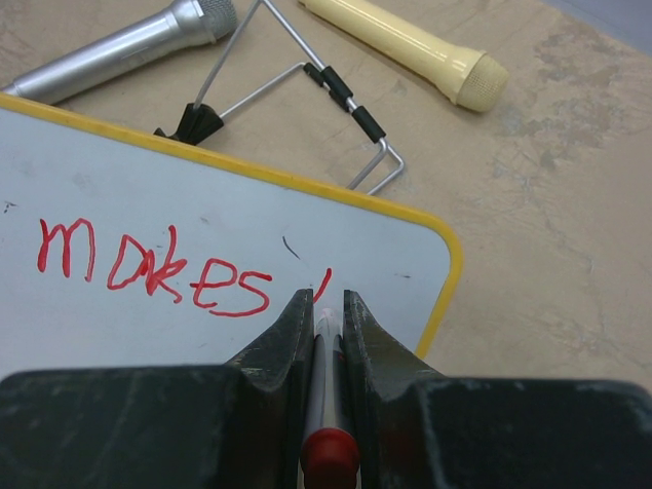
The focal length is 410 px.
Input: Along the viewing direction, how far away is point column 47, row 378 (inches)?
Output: 1.3
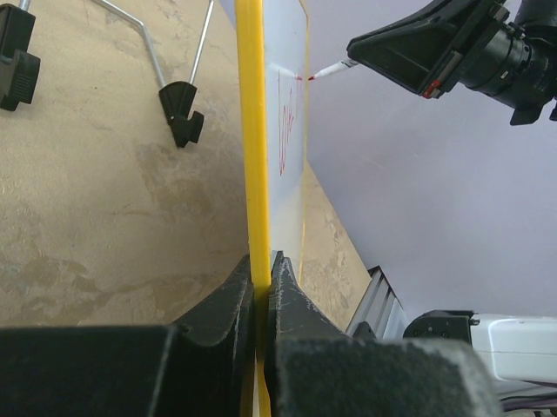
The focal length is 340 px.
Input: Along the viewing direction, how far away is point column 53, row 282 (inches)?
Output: 7.8
